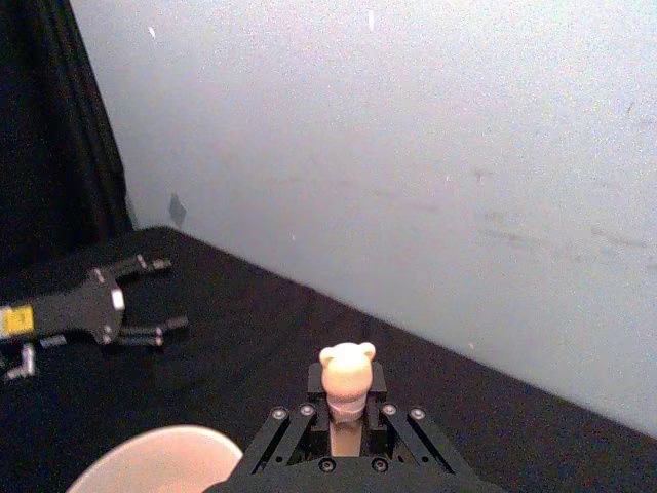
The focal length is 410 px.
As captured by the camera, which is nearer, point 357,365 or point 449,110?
point 357,365

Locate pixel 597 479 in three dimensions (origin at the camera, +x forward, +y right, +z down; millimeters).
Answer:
(336, 228, 195)

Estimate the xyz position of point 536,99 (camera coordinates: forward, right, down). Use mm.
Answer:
(340, 179, -125)

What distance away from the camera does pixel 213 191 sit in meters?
0.714

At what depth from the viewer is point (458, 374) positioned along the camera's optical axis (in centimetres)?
44.8

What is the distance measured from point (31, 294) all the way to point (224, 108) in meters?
0.431

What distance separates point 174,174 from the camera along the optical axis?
2.558ft

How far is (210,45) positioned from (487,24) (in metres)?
0.397

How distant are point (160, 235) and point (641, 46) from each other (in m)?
0.791

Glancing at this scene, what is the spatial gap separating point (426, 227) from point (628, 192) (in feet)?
0.619

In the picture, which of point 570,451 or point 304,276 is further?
point 304,276

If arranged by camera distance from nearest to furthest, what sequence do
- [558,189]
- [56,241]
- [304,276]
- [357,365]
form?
[357,365]
[558,189]
[304,276]
[56,241]

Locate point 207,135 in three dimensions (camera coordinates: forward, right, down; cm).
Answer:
(66.3, -19.4, -18.4)

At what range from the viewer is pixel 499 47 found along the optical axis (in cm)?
34.4

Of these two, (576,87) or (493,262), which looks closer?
(576,87)

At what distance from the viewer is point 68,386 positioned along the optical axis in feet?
1.508

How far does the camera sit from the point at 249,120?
0.583 metres

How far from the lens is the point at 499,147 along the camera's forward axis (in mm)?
375

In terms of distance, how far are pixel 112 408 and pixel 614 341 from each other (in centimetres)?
50.7

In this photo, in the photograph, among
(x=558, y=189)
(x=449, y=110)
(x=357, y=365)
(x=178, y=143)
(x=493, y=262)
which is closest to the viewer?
(x=357, y=365)

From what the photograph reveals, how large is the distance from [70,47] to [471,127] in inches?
32.53

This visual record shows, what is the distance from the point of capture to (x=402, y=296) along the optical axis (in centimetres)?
51.7

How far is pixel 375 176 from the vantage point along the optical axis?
18.78 inches
